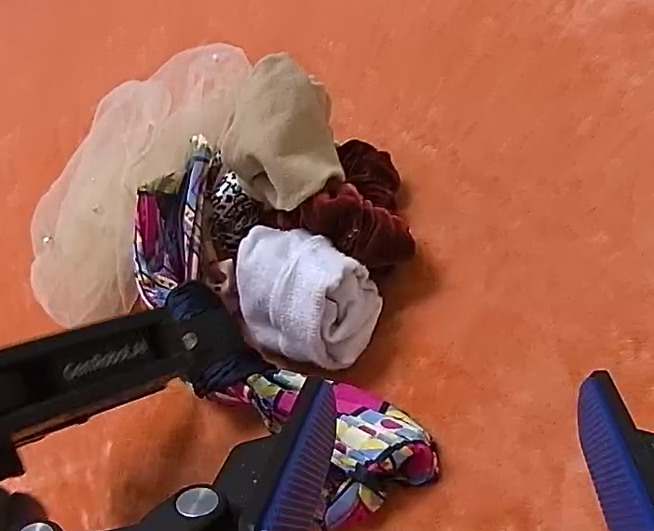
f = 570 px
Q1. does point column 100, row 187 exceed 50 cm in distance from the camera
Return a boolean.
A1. false

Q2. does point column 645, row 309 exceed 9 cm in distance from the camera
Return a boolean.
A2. true

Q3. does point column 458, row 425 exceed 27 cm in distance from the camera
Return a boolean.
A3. false

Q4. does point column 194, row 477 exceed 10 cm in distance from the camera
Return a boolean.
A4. true

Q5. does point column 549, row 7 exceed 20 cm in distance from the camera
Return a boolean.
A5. true

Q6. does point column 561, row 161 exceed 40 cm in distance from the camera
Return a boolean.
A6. false

